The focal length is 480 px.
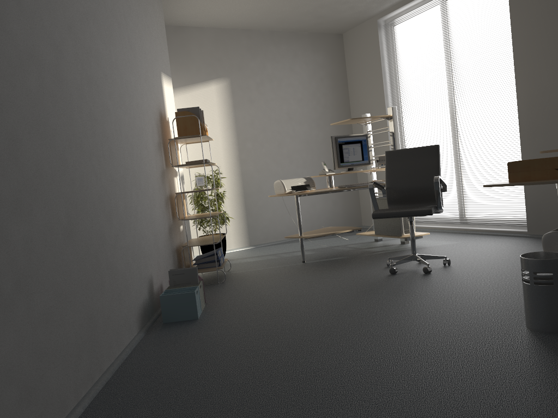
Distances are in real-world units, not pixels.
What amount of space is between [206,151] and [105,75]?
3.34 m

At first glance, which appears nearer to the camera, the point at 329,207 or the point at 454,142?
the point at 454,142

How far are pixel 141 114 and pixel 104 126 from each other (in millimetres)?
959

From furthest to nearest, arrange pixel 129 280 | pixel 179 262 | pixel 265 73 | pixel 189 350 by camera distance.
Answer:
pixel 265 73 > pixel 179 262 > pixel 129 280 > pixel 189 350

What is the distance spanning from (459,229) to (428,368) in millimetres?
4092

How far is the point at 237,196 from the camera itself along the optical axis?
21.6 ft

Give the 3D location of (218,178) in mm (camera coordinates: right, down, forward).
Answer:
(-803, -410, 6441)

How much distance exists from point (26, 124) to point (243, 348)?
1.54 meters

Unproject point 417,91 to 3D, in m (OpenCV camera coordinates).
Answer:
(1.80, -1.53, 6.28)

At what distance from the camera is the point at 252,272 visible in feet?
15.8

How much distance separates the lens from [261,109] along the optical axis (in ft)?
22.1

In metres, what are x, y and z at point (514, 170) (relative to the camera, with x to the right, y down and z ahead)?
(1.32, -0.22, 2.71)

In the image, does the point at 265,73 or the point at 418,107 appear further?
the point at 265,73

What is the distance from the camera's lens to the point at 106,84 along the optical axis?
301cm

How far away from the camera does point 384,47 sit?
22.0 feet

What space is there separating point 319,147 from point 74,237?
5253 millimetres

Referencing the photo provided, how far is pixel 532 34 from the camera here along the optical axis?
476 cm

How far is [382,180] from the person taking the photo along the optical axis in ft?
17.1

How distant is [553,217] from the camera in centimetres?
482

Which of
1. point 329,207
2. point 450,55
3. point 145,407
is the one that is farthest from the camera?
point 329,207

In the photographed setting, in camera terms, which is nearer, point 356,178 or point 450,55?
point 450,55

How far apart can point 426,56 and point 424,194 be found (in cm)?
260

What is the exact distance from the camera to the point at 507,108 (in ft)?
17.0
